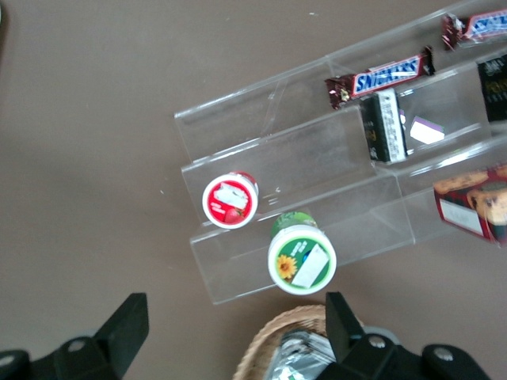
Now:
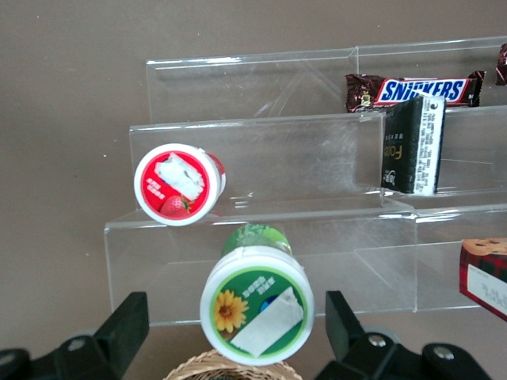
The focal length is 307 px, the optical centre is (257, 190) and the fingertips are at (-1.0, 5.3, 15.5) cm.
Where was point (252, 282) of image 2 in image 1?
[294, 247]
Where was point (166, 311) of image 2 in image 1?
[245, 285]
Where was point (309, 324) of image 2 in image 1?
[333, 262]
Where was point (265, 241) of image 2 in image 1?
[296, 222]
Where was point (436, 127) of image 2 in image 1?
[394, 111]
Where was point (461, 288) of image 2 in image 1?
[441, 217]
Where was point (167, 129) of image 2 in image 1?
[207, 163]
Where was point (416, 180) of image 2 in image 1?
[390, 152]
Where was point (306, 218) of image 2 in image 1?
[320, 199]
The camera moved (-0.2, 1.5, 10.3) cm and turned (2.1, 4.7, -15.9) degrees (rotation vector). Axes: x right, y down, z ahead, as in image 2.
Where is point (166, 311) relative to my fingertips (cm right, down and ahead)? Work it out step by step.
Match in image 1: (245, 285)
Lens distortion: small
Without the rotation = (245, 285) rotated by (-2.1, -4.7, 15.9) degrees = (192, 288)
Disparity in x = 192 - 166 = 26 px
Pixels from centre = 192 - 257 = -65 px
Depth = (focal length * move right - pixels from centre * move ahead) / disparity = (307 * (-0.2) - (-65) * 10.3) / 26 = (-61.4 - (-669.5)) / 26 = 608.1 / 26 = 23.4 cm
Right of the camera = (x - centre x) * depth / focal length = (166 - 257) * 23.4 / 307 = -6.9 cm
Down from the camera = (y - centre y) * depth / focal length = (311 - 190) * 23.4 / 307 = 9.2 cm
From the fingertips = (right, down, depth) - fingertips = (-6.9, 9.2, 23.4) - (-1.0, 5.3, 15.5) = (-5.9, 3.9, 7.9) cm
Would the fingertips close on that exact spot? no
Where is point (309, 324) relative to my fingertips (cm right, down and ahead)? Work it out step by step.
Match in image 1: (333, 262)
Lens distortion: small
Without the rotation = (333, 262) rotated by (-2.1, -4.7, 15.9) degrees = (284, 287)
Disparity in y = 287 - 324 = -37 px
Pixels from centre = 287 - 190 = 97 px
Depth = (focal length * move down - pixels from centre * move ahead) / disparity = (307 * 1.5 - 97 * 10.3) / (-37) = (460.5 - 999.1) / (-37) = -538.6 / (-37) = 14.6 cm
Right of the camera = (x - centre x) * depth / focal length = (309 - 257) * 14.6 / 307 = 2.5 cm
Down from the camera = (y - centre y) * depth / focal length = (324 - 190) * 14.6 / 307 = 6.4 cm
From the fingertips = (right, down, depth) - fingertips = (2.5, 6.4, 14.6) - (-1.0, 5.3, 15.5) = (3.5, 1.1, -0.9) cm
Would the fingertips close on that exact spot? maybe
